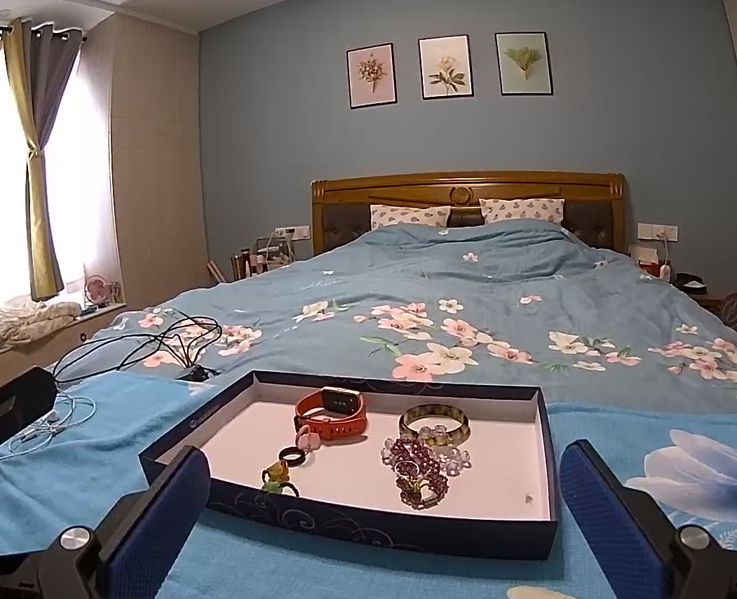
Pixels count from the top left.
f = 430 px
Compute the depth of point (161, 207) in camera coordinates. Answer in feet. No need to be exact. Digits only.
8

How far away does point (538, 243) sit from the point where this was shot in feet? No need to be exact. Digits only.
6

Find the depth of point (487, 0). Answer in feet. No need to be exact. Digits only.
7

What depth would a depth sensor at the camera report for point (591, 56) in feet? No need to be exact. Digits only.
6

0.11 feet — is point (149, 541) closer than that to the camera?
No.

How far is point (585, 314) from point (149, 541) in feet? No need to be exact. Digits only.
4

